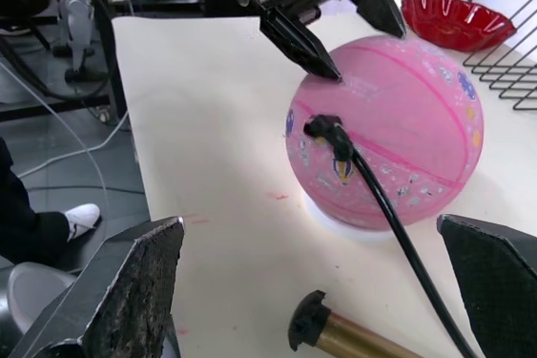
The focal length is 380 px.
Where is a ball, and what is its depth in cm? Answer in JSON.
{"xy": [405, 102], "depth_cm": 26.8}
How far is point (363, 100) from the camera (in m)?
0.273
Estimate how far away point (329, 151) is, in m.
0.283
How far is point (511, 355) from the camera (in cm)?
7.3
